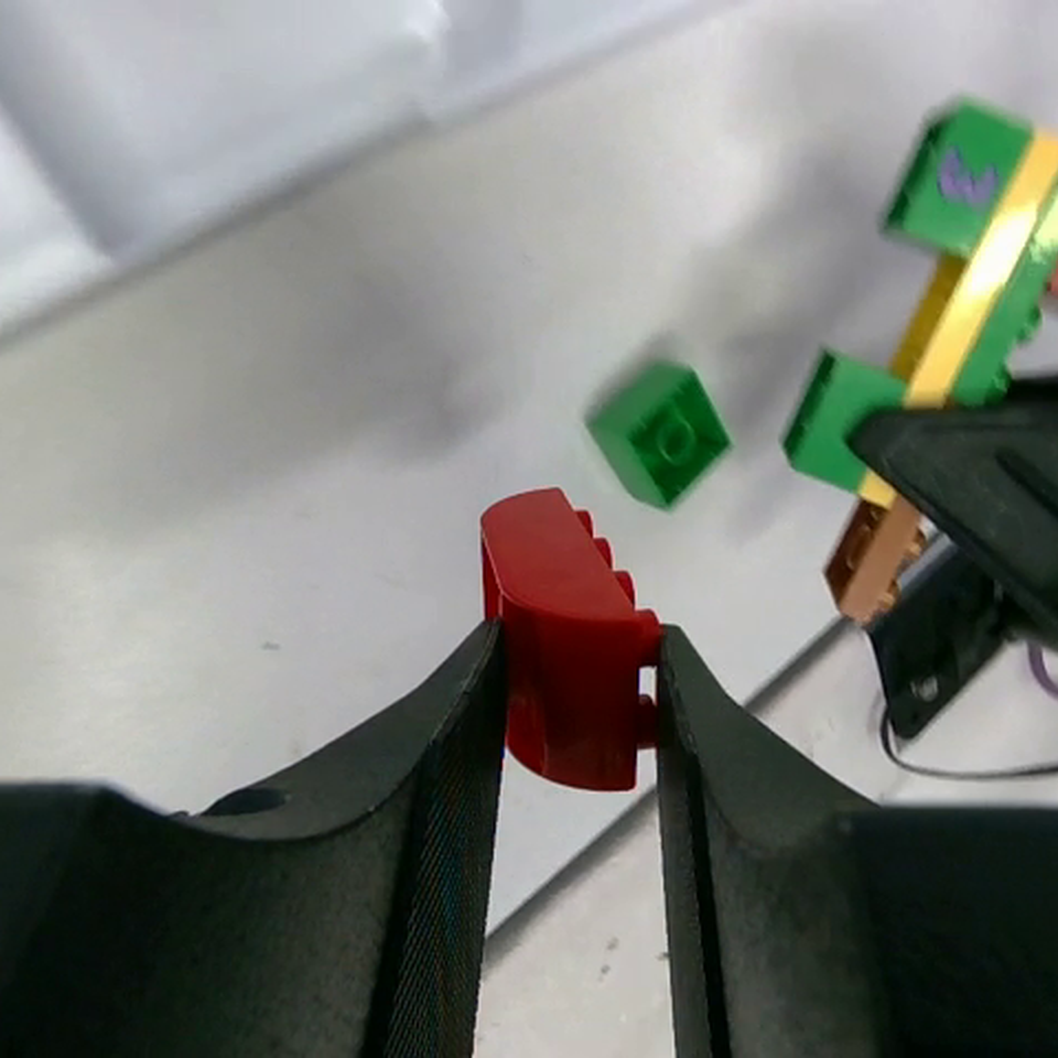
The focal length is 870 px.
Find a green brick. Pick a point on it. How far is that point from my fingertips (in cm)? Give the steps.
Where the fingertips would meet: at (582, 637), depth ≈ 14.9 cm
Green brick: at (660, 435), depth ≈ 26.2 cm
Forward = object depth − fingertip depth = 26.2 − 14.9 = 11.3 cm
Right of the fingertips ≈ 1.9 cm
Down from the fingertips ≈ -4.8 cm
Total distance = √(forward² + right² + down²) = √(11.3² + 1.9² + (-4.8)²) = 12.4 cm
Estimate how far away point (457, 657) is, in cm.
12.5
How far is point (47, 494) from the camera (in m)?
0.188
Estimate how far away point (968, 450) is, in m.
0.211
